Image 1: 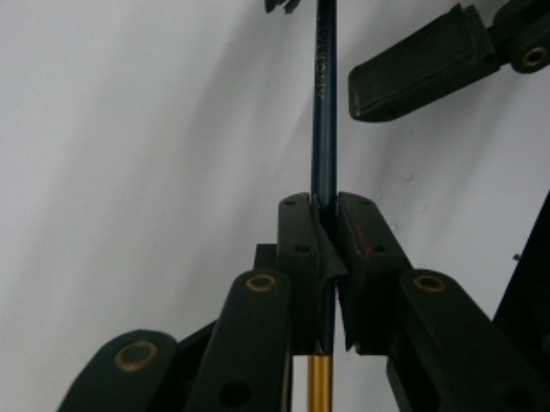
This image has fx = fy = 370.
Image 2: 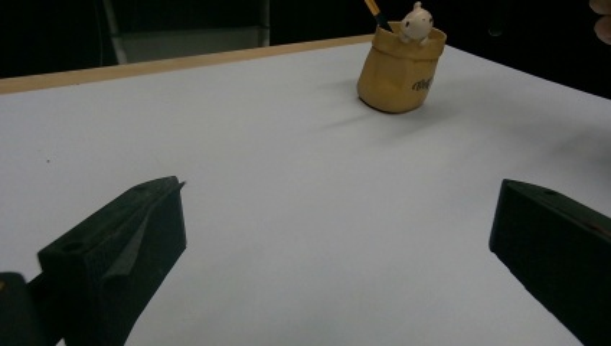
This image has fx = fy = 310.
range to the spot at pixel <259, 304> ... 16 centimeters
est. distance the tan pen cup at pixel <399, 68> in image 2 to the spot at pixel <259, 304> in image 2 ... 26 centimeters
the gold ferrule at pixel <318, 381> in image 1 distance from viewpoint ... 9 centimeters
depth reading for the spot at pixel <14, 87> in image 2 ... 35 centimeters
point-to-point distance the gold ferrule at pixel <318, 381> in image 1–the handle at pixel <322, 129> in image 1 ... 6 centimeters
